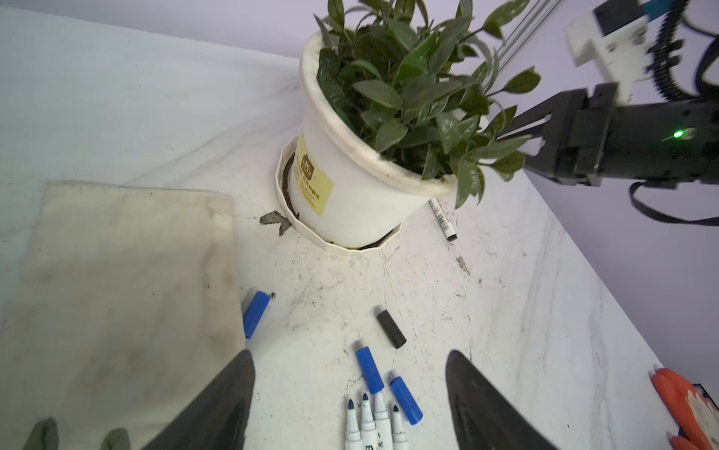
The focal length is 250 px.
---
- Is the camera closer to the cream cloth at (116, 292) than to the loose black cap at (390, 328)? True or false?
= True
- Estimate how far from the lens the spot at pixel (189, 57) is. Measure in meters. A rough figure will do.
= 0.32
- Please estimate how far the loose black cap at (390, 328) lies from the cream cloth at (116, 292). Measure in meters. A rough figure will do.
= 0.22
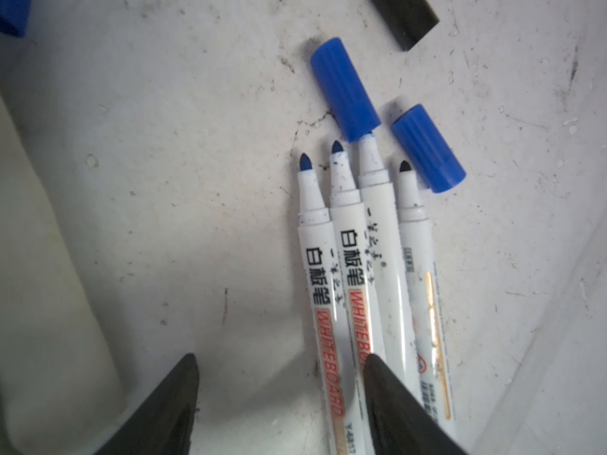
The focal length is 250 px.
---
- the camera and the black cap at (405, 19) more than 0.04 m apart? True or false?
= True
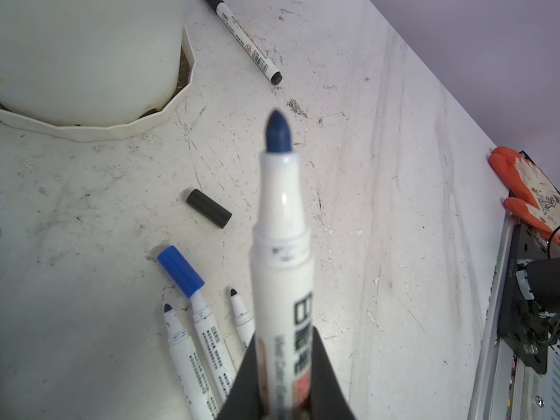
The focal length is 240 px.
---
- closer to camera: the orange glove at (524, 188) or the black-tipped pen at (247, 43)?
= black-tipped pen
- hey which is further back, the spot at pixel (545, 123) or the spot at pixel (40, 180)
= spot at pixel (545, 123)
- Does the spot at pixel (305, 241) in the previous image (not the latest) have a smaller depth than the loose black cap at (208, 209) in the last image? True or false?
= True
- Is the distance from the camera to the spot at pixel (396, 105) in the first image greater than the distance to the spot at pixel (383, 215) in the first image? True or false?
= False
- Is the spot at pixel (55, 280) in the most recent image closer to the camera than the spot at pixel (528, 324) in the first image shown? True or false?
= True
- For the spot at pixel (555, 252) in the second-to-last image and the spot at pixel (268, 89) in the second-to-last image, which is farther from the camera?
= spot at pixel (555, 252) in the second-to-last image
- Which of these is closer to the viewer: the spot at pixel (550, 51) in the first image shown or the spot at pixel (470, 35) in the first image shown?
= spot at pixel (470, 35) in the first image shown
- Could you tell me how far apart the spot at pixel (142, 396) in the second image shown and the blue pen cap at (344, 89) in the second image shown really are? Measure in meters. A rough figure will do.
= 0.13
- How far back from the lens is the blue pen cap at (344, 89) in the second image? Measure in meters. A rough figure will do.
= 0.10
